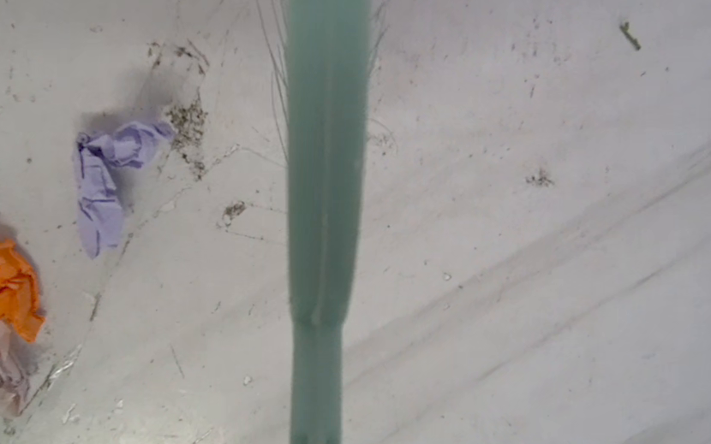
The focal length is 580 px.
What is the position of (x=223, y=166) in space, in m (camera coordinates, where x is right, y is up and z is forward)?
(-0.054, 0.020, 0.226)

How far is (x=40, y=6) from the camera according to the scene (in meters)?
0.200

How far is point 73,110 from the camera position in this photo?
0.208 meters

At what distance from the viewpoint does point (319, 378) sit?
0.085 m

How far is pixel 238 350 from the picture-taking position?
0.238 meters

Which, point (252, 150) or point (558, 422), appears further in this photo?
point (558, 422)

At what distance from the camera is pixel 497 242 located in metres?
0.267

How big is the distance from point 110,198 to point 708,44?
27.1 cm

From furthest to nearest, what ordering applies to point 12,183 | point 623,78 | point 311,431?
point 623,78, point 12,183, point 311,431

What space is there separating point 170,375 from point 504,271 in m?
0.154

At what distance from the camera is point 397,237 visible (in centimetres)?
25.2

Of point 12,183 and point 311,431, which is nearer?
point 311,431

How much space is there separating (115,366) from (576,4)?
24.1 cm

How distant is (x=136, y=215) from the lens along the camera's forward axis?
0.219 meters

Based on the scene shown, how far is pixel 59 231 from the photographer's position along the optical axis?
212mm

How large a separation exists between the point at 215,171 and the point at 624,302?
204mm

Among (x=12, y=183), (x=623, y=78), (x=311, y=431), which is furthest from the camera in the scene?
(x=623, y=78)

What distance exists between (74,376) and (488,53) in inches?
8.33

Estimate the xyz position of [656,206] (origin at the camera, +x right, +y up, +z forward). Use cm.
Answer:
(14.1, 0.6, 28.9)

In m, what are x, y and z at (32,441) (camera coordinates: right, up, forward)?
(-0.130, -0.083, 0.218)

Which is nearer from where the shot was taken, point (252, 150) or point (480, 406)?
point (252, 150)

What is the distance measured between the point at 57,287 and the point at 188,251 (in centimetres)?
5.1

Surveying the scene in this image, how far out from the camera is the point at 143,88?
214mm
